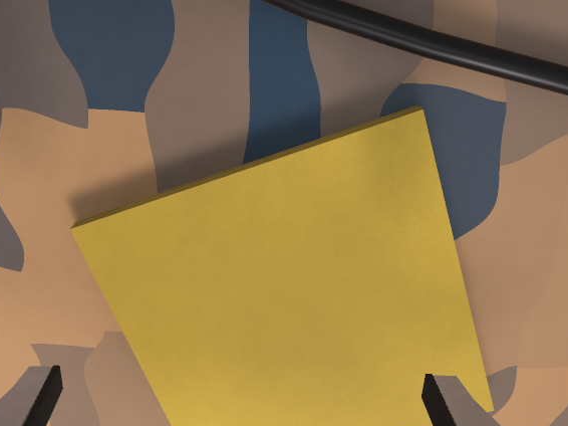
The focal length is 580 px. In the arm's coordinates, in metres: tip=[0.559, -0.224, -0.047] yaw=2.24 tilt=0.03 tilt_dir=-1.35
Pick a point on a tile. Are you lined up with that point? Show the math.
Tile: pixel (293, 296)
Spot straight below the gripper: (245, 311)
Error right in the picture ~ 0.012 m
Error up in the picture ~ 0.004 m
Picture right, in the arm's axes = (cos(yaw), sin(yaw)) = (cos(2.24), sin(2.24)) = (-0.620, 0.784)
Picture up, in the arm's axes = (-sin(yaw), cos(yaw)) = (-0.784, -0.620)
Move = error right * picture right + error up * picture up = 0.012 * (-0.620, 0.784) + 0.004 * (-0.784, -0.620) = (-0.011, 0.007) m
Goal = tip + move = (0.559, -0.224) + (-0.011, 0.007) = (0.548, -0.217) m
Length of the move = sqrt((-0.011)**2 + 0.007**2) = 0.013 m
Lined up (within 0.02 m)? 0.013 < 0.02, so yes
